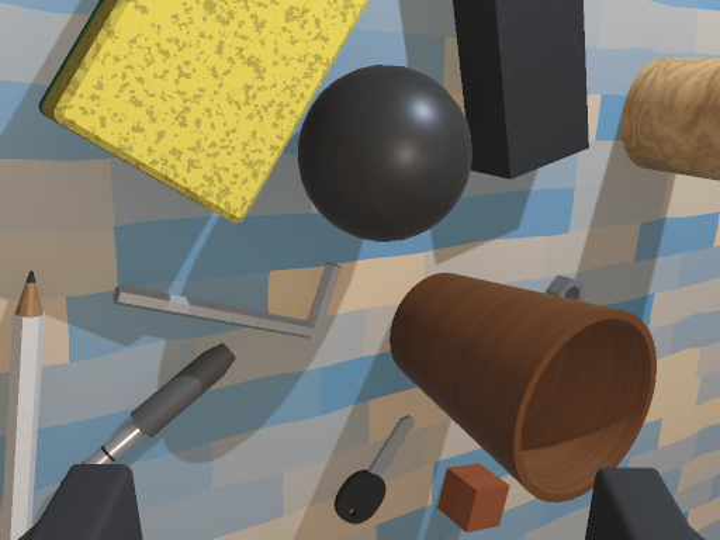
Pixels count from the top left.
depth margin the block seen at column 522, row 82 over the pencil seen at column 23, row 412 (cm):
5.1
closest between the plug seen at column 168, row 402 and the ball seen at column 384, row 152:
ball
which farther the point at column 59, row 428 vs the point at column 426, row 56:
point at column 426, row 56
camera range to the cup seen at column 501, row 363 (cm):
22.5
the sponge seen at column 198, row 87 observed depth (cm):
19.1
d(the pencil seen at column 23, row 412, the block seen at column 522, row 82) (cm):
20.2
